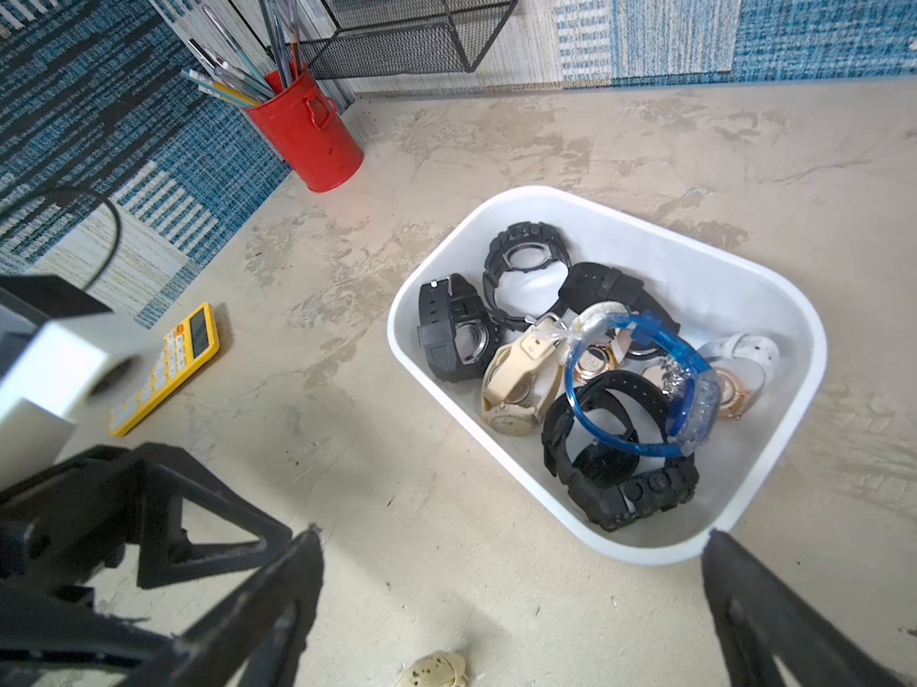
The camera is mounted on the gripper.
- The cream-strapped watch at (521, 380) — how far ahead of the fingertips along the approach axis?
- 149 mm
- how far sideways is the white storage box at (720, 294) from the tool tip
- right: 126 mm
- The white storage box at (720, 294) — how far ahead of the fingertips along the approach axis?
- 164 mm
- In the gripper's frame of reference, is the white storage box at (720, 294) up or down from the jaws' axis, and how much?
- up: 5 mm
- What's the sideways correction so the jaws line up with the cream-strapped watch at (521, 380)?
- right: 4 mm
